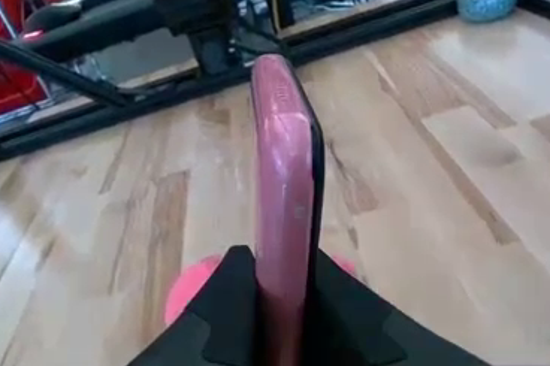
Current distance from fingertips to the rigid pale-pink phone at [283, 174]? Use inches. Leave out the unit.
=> 1.8
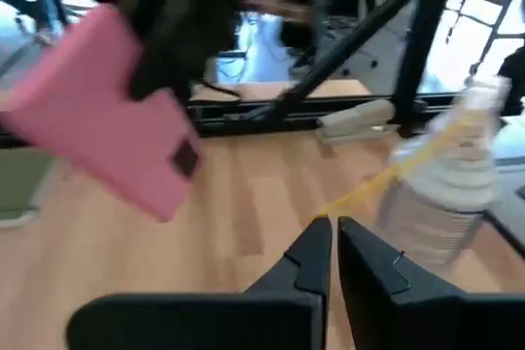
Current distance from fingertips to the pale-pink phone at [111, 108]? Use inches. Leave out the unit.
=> 5.5
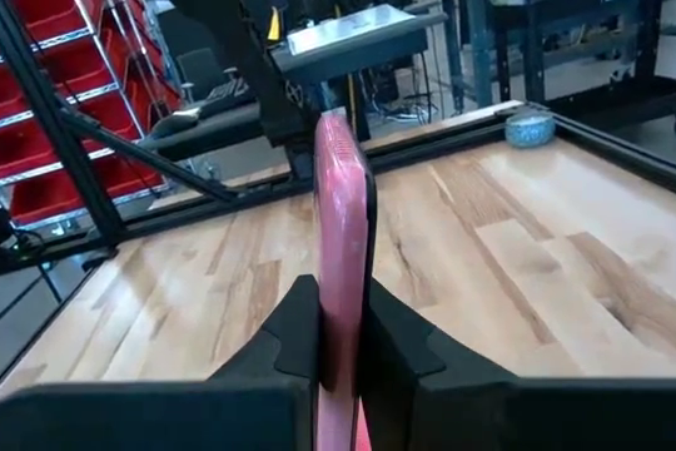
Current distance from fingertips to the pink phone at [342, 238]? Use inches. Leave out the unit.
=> 1.7
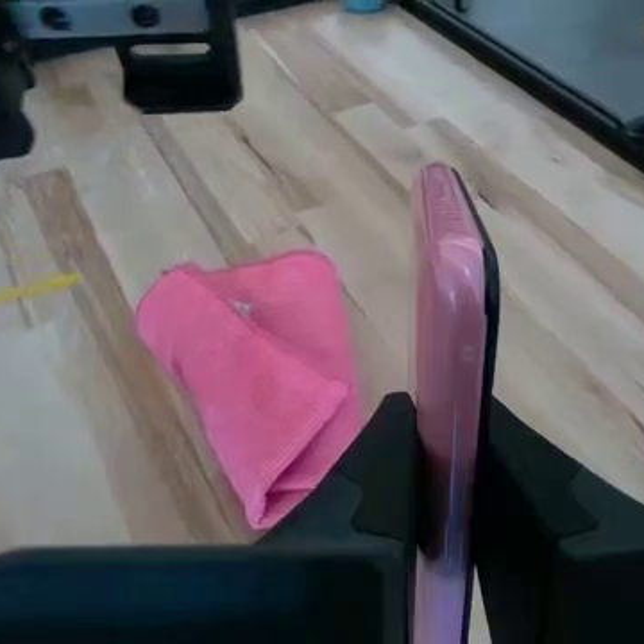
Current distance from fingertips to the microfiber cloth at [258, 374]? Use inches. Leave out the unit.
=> 8.0
